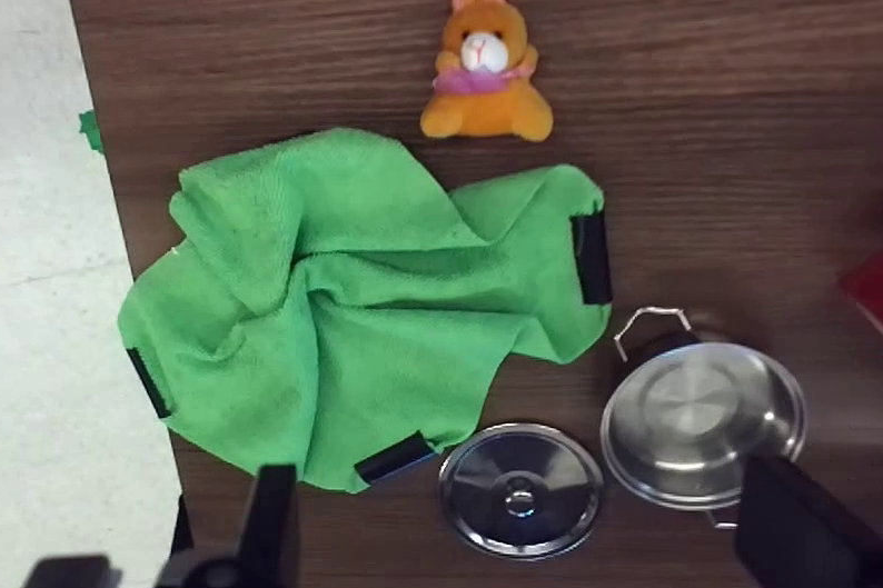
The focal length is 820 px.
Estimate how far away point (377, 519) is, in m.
0.52
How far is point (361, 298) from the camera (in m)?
0.43
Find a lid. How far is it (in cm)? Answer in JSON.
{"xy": [522, 472], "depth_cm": 48.2}
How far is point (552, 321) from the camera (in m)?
0.43
